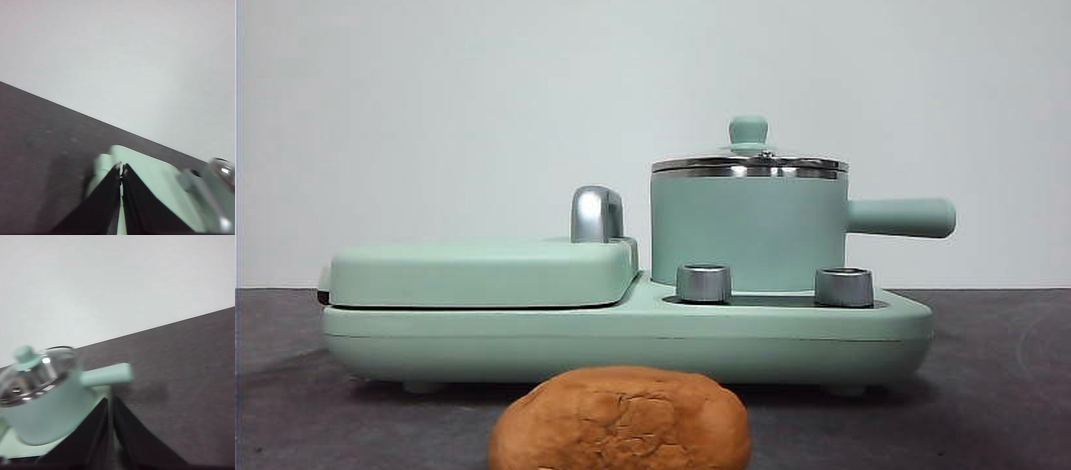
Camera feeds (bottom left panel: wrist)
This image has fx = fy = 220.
nearer to lens (the pot handle at (105, 375) / the surface at (149, 336)) ... the pot handle at (105, 375)
viewer distance to the surface at (7, 276) ... 74 centimeters
viewer distance to the surface at (41, 451) ... 33 centimeters
camera range to the surface at (142, 281) ... 69 centimeters
lens-to-surface at (196, 296) distance ... 69 centimeters
